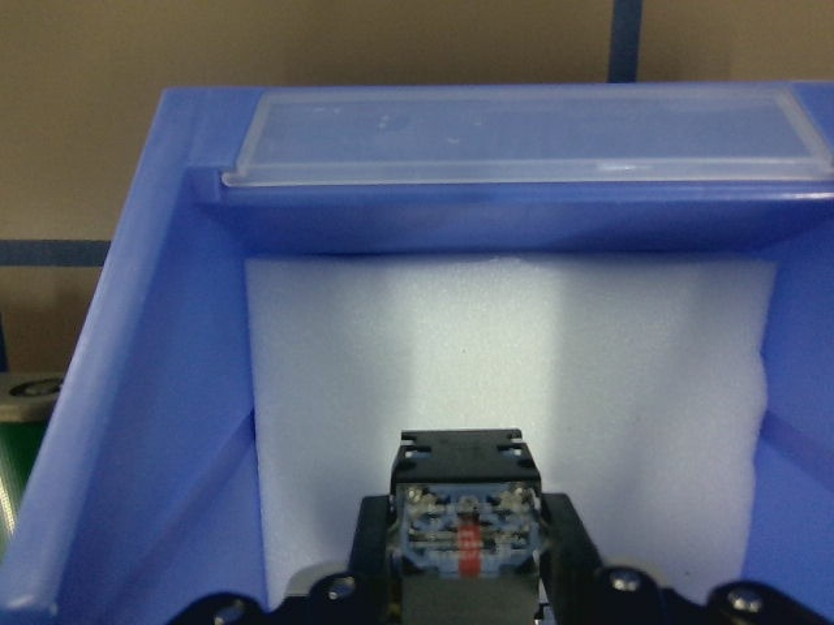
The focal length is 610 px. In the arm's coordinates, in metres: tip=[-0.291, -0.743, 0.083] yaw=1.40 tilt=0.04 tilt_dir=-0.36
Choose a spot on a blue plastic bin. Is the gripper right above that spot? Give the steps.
Blue plastic bin: at (140, 514)
Spot straight below the gripper: (464, 530)
Offset right in the image ~ -0.070 m
Offset up in the image ~ 0.020 m
Image right, in the arm's axes = (cos(yaw), sin(yaw)) = (cos(1.40), sin(1.40)) = (0.170, 0.985)
Image up, in the arm's axes = (-sin(yaw), cos(yaw)) = (-0.985, 0.170)
Move = offset right * image right + offset up * image up = -0.070 * (0.170, 0.985) + 0.020 * (-0.985, 0.170) = (-0.032, -0.066) m
Goal = tip + move = (-0.291, -0.743) + (-0.032, -0.066) = (-0.323, -0.809) m
Distance to move = sqrt((-0.032)**2 + (-0.066)**2) = 0.073 m
Lined up (within 0.02 m)? 0.073 >= 0.02, so no
